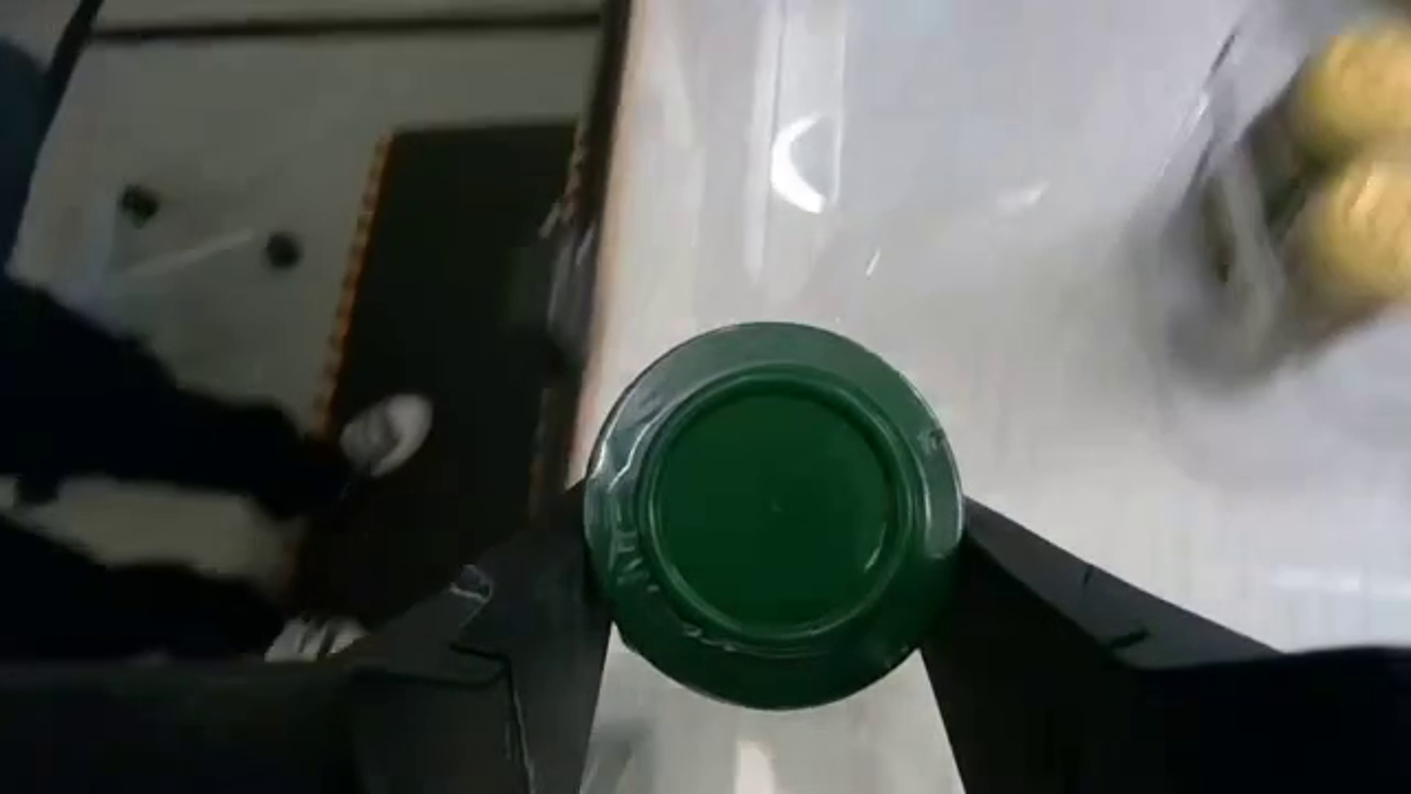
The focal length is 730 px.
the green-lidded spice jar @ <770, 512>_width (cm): 4
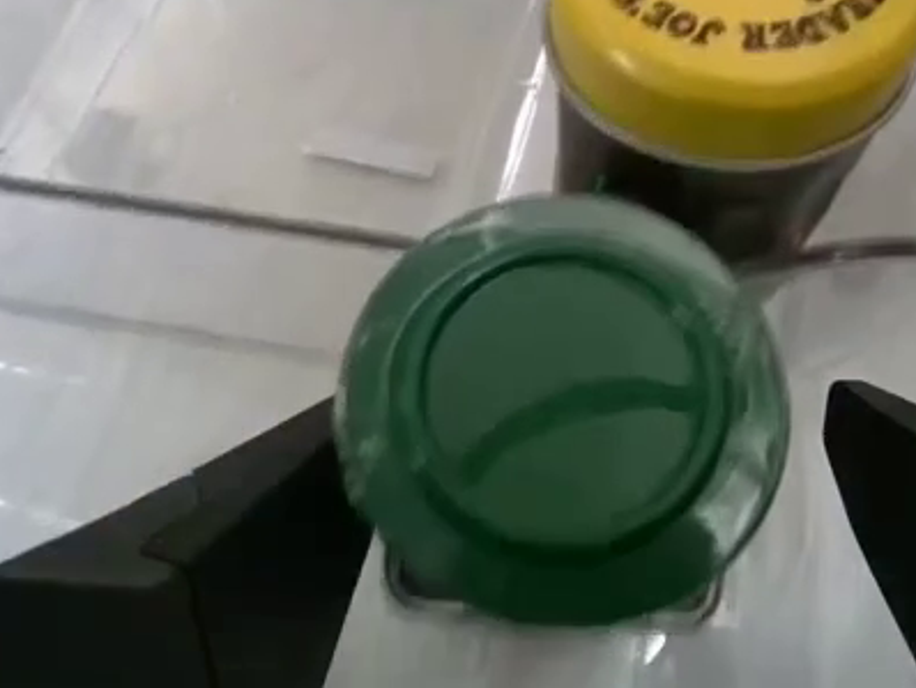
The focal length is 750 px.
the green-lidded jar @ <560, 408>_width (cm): 5
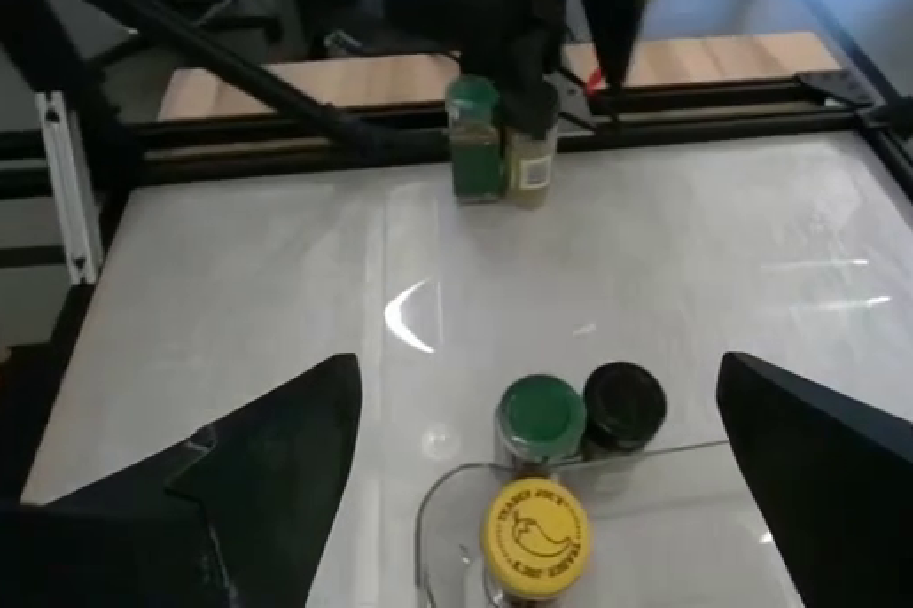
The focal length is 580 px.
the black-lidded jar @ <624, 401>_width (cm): 4
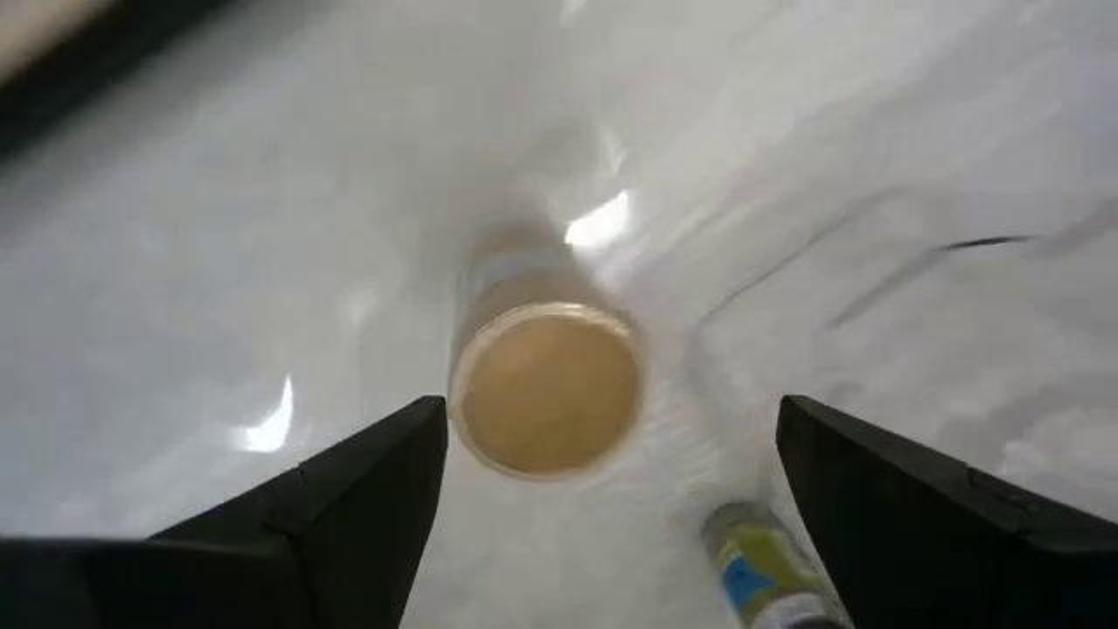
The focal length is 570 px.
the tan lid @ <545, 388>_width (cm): 5
